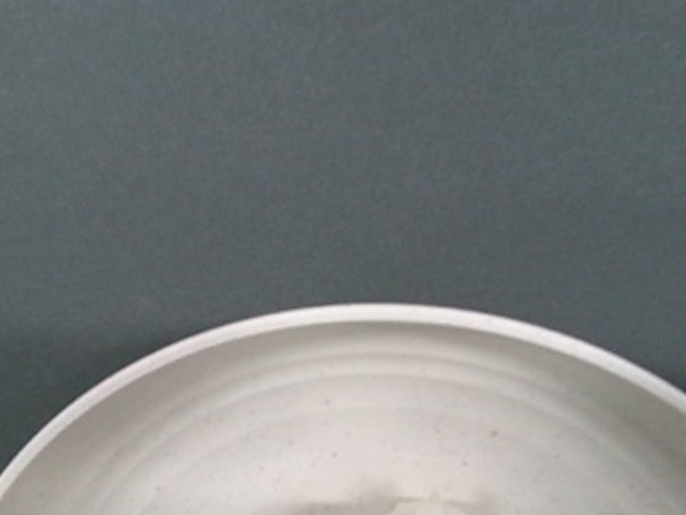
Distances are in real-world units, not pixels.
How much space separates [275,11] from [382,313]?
0.221 feet

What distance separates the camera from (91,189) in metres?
0.172

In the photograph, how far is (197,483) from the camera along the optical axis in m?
0.172

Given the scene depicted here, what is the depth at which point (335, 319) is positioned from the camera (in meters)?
0.153

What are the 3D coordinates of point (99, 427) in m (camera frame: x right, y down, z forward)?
(-0.052, 0.036, 0.161)

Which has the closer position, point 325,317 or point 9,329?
point 325,317

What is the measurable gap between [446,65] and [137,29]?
6.6 centimetres

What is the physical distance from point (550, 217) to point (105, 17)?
104 mm

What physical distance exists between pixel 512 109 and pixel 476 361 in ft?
0.173

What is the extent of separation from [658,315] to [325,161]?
7.8 centimetres

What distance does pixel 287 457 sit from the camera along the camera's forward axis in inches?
6.69

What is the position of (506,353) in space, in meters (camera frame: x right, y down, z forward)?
(0.033, 0.019, 0.156)

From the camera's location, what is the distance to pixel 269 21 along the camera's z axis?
0.166 meters

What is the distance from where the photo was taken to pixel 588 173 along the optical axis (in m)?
0.166

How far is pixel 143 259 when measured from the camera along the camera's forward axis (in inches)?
6.83

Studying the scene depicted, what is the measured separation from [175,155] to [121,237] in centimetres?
2.2

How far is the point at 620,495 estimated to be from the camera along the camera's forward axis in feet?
0.533

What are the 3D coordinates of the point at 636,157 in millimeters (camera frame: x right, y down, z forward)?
(60, -20, 165)

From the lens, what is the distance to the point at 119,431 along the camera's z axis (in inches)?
6.45

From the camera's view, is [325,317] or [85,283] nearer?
[325,317]
